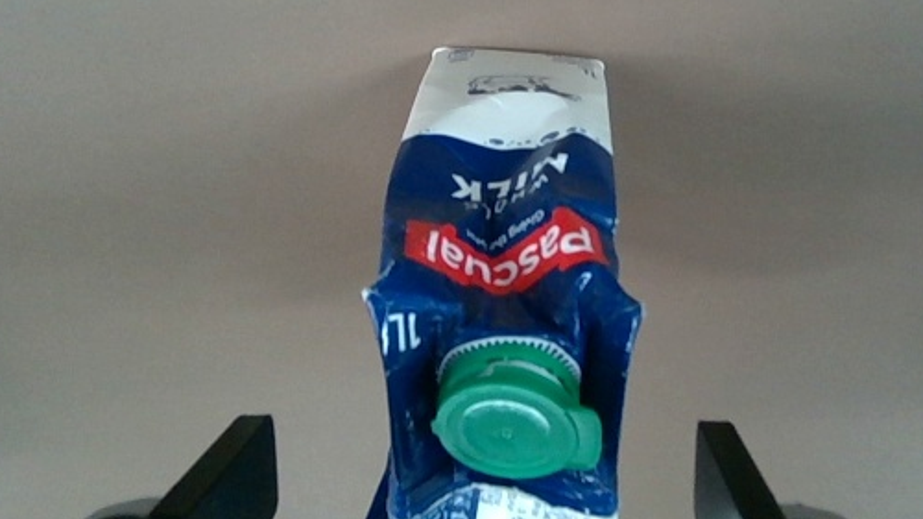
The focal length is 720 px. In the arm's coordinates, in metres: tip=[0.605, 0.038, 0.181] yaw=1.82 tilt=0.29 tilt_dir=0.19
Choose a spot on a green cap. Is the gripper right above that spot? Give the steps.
Green cap: pixel (512, 420)
Where the gripper would land: (492, 438)
Offset right in the picture ≈ 0.006 m
Offset up in the picture ≈ 0.019 m
Picture right, in the arm's axes = (cos(yaw), sin(yaw)) = (cos(1.82), sin(1.82)) = (-0.247, 0.969)
Picture up, in the arm's axes = (-sin(yaw), cos(yaw)) = (-0.969, -0.247)
Move = offset right × picture right + offset up × picture up = 0.006 × (-0.247, 0.969) + 0.019 × (-0.969, -0.247) = (-0.020, 0.001) m
New position = tip + move = (0.605, 0.038) + (-0.020, 0.001) = (0.585, 0.039) m
Length of the move = √((-0.020)² + 0.001²) = 0.02002 m
Lined up (within 0.02 m)? 0.02002 ≥ 0.02, so no
